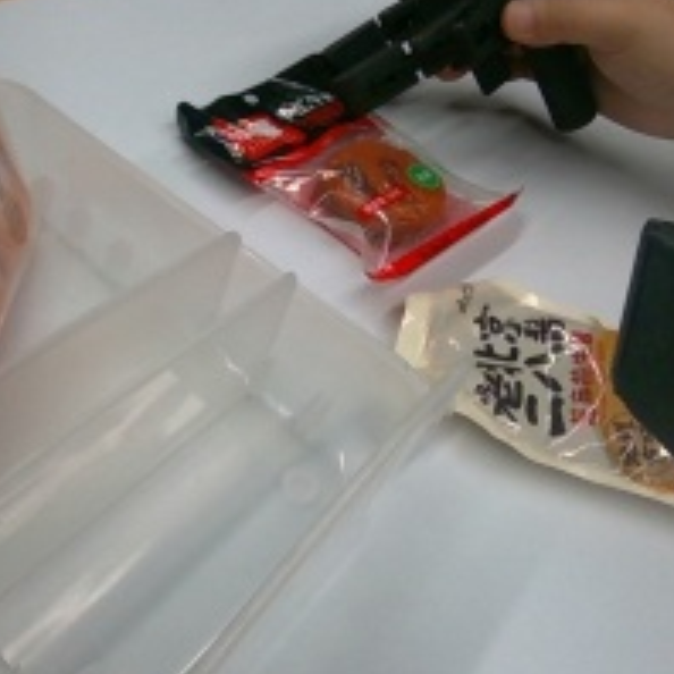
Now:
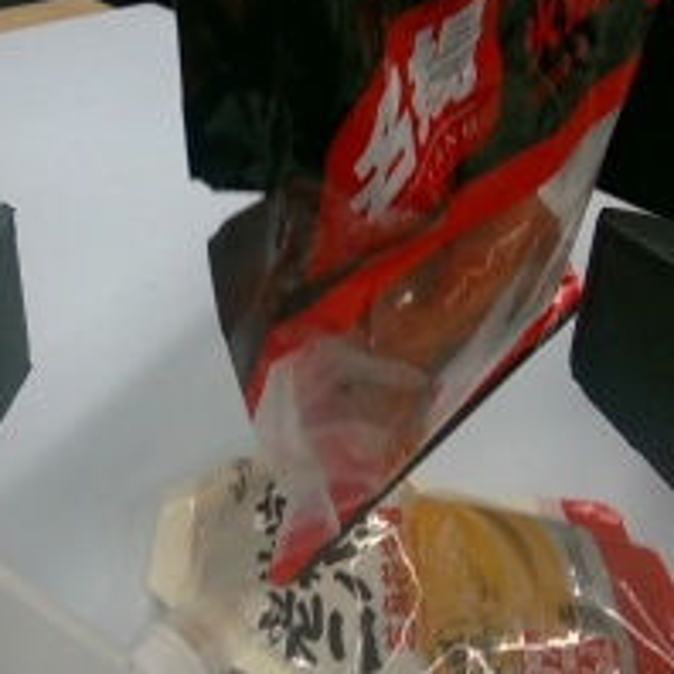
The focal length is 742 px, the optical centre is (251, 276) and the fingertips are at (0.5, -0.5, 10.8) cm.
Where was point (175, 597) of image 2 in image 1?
[415, 363]
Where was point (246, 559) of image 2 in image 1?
[465, 352]
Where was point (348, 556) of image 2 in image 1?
[545, 362]
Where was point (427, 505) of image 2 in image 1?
[609, 335]
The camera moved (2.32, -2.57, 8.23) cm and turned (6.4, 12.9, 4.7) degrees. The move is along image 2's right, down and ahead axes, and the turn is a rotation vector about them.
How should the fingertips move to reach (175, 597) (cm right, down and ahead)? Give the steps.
Match in image 1: (415, 363)
Lens distortion: small
Without the rotation = (415, 363) rotated by (-6.4, -12.9, -4.7) degrees = (257, 439)
Parallax in y = 439 − 597 = -158 px
Pixels from centre = 439 − 276 = 163 px
Depth = (focal length × move down − pixels from centre × move ahead) / parallax = (742 × (-2.57) − 163 × 8.23) / (-158) = (-1906.94 − 1341.49) / (-158) = -3248.43 / (-158) = 20.6 cm
Right of the camera = (x − centre x) × depth / focal length = (175 − 251) × 20.6 / 742 = -2.1 cm
Down from the camera = (y − centre y) × depth / focal length = (597 − 276) × 20.6 / 742 = 8.9 cm
From the fingertips = (right, down, depth) − fingertips = (-2.1, 8.9, 20.6) − (0.5, -0.5, 10.8) = (-2.6, 9.4, 9.8) cm
Between the fingers? no
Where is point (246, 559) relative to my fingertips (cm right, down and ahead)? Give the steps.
Match in image 1: (465, 352)
Lens distortion: small
Without the rotation = (465, 352) rotated by (-6.4, -12.9, -4.7) degrees = (303, 422)
Parallax in y = 422 − 559 = -137 px
Pixels from centre = 422 − 276 = 146 px
Depth = (focal length × move down − pixels from centre × move ahead) / parallax = (742 × (-2.57) − 146 × 8.23) / (-137) = (-1906.94 − 1201.58) / (-137) = -3108.52 / (-137) = 22.7 cm
Right of the camera = (x − centre x) × depth / focal length = (246 − 251) × 22.7 / 742 = -0.2 cm
Down from the camera = (y − centre y) × depth / focal length = (559 − 276) × 22.7 / 742 = 8.7 cm
From the fingertips = (right, down, depth) − fingertips = (-0.2, 8.7, 22.7) − (0.5, -0.5, 10.8) = (-0.7, 9.2, 11.9) cm
Between the fingers? no
